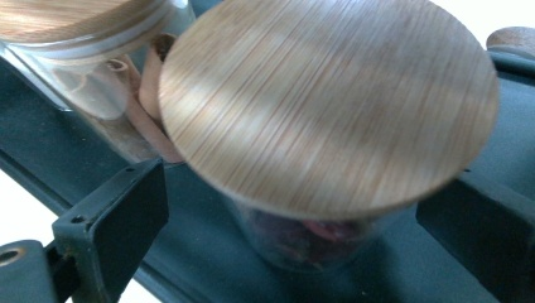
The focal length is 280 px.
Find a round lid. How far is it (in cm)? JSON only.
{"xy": [329, 96], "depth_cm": 5.3}
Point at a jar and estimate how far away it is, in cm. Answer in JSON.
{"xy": [87, 47], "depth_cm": 8.2}
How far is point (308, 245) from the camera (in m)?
0.09
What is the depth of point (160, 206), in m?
0.09
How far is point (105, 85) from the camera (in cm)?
10.1
